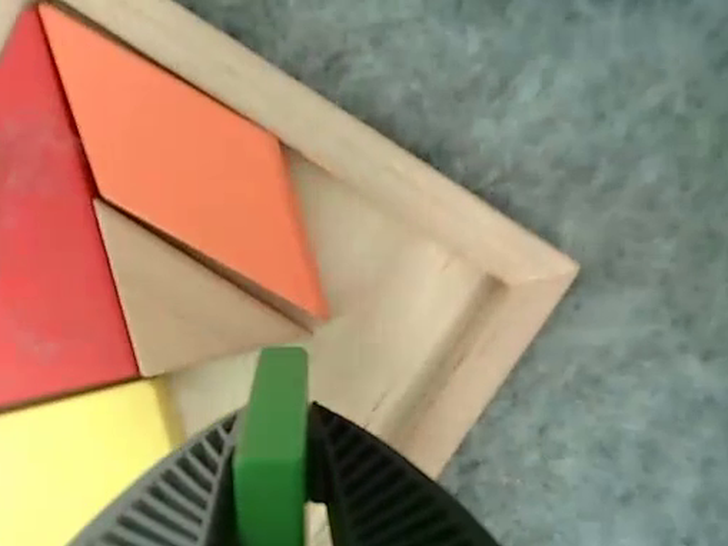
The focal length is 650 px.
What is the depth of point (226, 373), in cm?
12.7
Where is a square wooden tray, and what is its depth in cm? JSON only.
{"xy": [442, 289], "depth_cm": 12.0}
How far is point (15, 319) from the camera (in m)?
0.126
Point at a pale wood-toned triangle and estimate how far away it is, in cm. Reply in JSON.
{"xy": [188, 315], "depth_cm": 12.3}
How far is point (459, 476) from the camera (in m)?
0.127
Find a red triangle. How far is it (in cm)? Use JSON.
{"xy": [0, 315], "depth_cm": 12.6}
